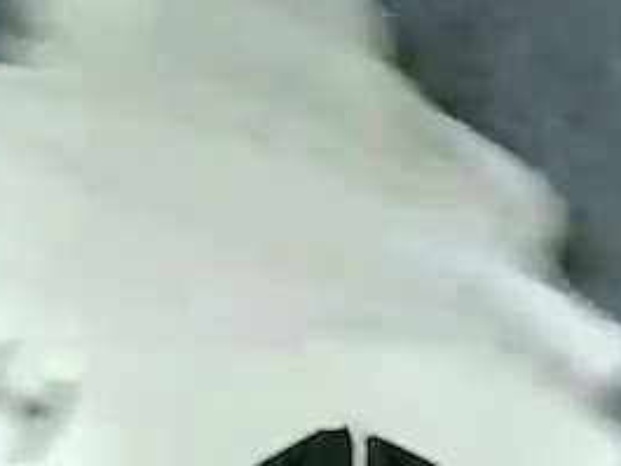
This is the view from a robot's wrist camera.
the spot at pixel (52, 17) depth (from camera): 21.0 cm.
sensor-to-spot at pixel (467, 361) distance: 19.2 cm.
the spot at pixel (514, 333) distance from lens: 19.2 cm.
distance from camera to the spot at pixel (554, 193): 20.1 cm.
estimated depth of the spot at pixel (364, 38): 20.5 cm.
depth of the spot at pixel (364, 235): 19.6 cm.
